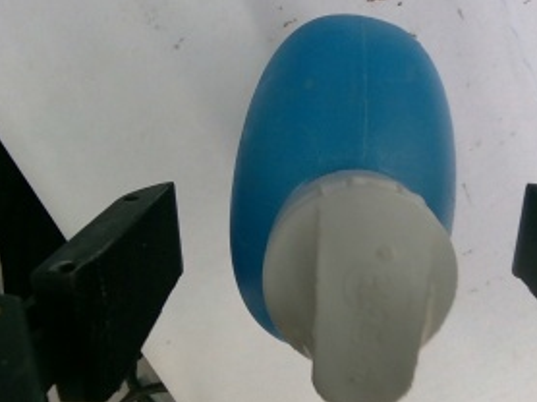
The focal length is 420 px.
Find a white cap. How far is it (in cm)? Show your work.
Location: (358, 261)
Edge pixels: (313, 363), (402, 185)
Size in pixels = √((402 - 313)² + (363 - 185)²) = 199 px
Actual size ≈ 2.9 cm
Depth = focal length × actual size / size in pixels = 420 × 2.9 / 199 = 6.1 cm
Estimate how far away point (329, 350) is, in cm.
6.3
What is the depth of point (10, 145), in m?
0.250
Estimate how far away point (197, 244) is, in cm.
26.5
